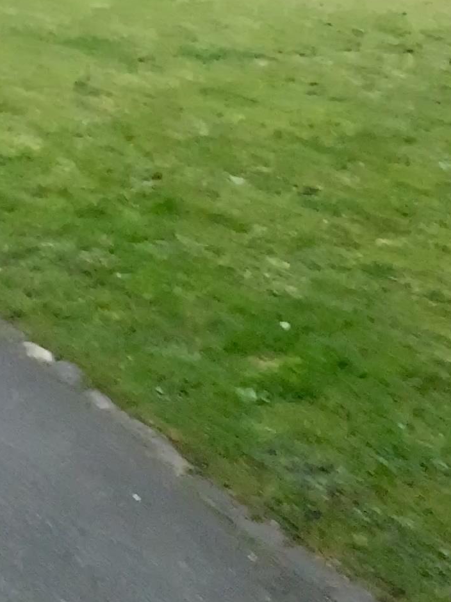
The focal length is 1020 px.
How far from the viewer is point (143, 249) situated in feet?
12.8

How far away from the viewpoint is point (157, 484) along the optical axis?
103 inches

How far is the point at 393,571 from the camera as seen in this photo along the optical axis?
2.28 metres

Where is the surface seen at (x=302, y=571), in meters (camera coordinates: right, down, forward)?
(0.17, 0.58, 2.31)

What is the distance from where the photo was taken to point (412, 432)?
2.75 meters

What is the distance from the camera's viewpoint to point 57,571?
230cm

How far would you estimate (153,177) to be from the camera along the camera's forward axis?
4.65 metres

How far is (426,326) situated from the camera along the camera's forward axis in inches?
129

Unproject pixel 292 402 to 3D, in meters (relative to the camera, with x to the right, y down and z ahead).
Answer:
(0.19, 0.28, 2.91)

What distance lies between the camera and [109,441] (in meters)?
2.78

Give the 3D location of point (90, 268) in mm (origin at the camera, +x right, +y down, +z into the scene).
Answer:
(-493, -120, 3764)

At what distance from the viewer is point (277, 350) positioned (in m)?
3.18
